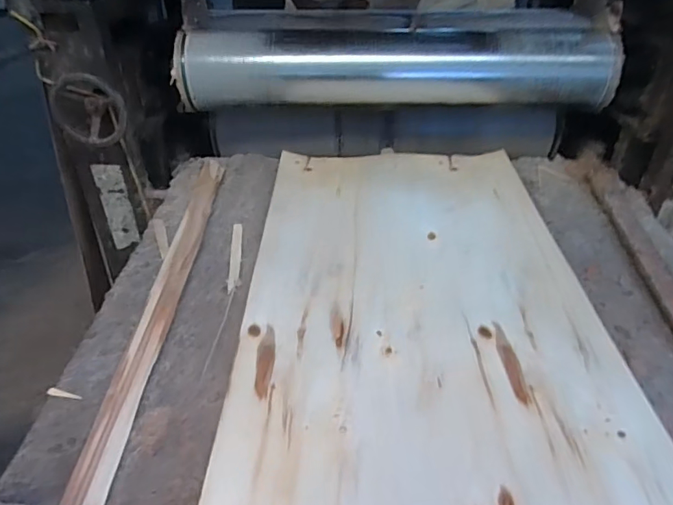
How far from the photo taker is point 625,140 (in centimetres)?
132.0

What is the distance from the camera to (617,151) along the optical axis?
4.416 feet

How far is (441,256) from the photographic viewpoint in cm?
96.3

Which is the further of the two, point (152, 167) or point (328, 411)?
point (152, 167)

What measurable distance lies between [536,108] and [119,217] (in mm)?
1209

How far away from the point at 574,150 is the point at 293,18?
93.6cm

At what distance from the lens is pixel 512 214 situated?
1074mm

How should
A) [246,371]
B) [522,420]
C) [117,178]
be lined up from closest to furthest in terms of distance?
[522,420], [246,371], [117,178]

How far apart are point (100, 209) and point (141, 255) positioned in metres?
0.350

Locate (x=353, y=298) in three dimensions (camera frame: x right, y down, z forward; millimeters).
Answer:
(31, 84, 881)

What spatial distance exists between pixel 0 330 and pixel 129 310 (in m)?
1.546

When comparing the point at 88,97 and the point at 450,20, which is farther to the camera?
the point at 450,20

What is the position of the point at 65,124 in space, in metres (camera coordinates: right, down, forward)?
(-0.592, -0.280, 1.061)

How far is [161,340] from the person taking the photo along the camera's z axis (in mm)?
817

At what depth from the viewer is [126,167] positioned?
1.174 metres

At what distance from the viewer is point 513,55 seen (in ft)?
3.806

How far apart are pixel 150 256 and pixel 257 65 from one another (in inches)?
21.96

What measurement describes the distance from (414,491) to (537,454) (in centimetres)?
17.7

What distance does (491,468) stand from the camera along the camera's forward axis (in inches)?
24.60

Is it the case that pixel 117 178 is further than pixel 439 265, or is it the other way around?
pixel 117 178

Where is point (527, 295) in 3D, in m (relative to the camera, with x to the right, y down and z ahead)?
(0.349, 0.078, 0.882)

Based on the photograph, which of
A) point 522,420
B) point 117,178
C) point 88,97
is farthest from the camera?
point 117,178

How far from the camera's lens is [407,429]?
0.673 m
